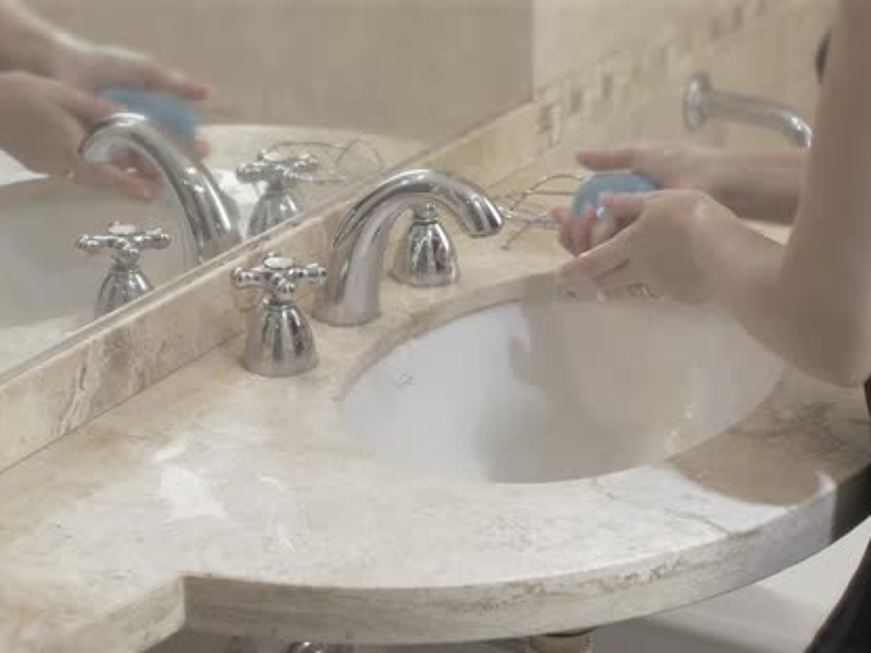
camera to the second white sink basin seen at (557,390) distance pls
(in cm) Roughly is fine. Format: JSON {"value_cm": 223}
